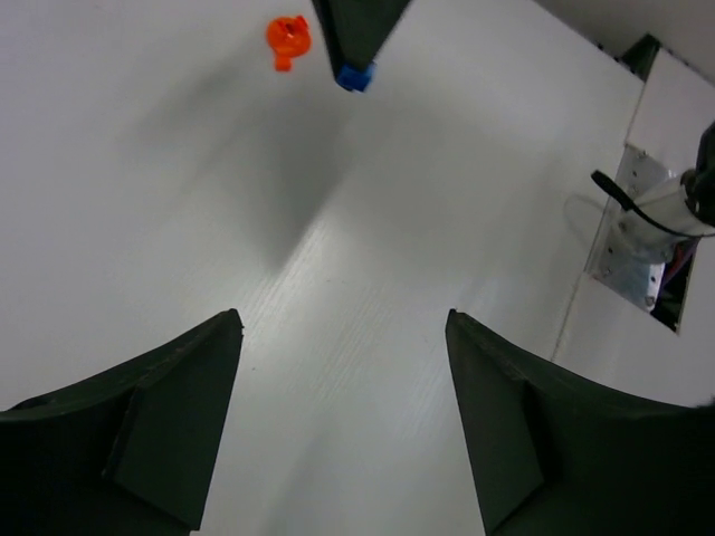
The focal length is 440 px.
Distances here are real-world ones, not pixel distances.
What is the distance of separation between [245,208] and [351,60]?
0.664 ft

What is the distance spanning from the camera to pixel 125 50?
40.3 centimetres

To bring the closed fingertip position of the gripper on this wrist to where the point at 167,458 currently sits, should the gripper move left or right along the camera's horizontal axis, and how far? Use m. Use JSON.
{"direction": "left", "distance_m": 0.035}

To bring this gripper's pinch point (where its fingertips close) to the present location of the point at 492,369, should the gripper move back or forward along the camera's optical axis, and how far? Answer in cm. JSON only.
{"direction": "back", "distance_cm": 4.9}

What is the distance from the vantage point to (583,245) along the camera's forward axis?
48.4 cm

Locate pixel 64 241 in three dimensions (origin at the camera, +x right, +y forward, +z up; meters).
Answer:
(-0.234, 0.341, 0.021)

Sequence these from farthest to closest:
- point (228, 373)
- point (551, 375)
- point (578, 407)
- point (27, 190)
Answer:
1. point (27, 190)
2. point (228, 373)
3. point (551, 375)
4. point (578, 407)

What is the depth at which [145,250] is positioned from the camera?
14.02 inches

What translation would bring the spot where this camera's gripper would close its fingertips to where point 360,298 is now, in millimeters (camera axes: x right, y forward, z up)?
(5, 245, -9)

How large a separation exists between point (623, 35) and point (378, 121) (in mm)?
450

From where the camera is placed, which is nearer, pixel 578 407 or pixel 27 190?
pixel 578 407

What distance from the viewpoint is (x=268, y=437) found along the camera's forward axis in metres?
0.340

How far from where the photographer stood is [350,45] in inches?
8.68

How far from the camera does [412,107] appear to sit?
0.474 m

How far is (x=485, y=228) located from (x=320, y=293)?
0.620 feet

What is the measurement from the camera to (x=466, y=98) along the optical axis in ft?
1.638

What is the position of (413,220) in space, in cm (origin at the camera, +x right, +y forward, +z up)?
(5.1, 43.3, 4.7)

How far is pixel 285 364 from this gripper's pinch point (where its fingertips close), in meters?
0.227

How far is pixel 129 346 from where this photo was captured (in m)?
0.332

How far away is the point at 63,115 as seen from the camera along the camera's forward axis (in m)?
0.370

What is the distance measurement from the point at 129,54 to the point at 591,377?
1.781 feet

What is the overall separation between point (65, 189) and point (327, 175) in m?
0.221

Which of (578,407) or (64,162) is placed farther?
(64,162)

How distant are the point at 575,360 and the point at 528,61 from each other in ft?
1.211

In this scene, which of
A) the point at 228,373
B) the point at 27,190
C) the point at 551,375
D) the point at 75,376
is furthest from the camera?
the point at 27,190

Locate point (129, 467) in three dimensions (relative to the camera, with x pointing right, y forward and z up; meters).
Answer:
(-0.042, 0.079, -0.036)

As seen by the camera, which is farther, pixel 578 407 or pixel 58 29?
pixel 58 29
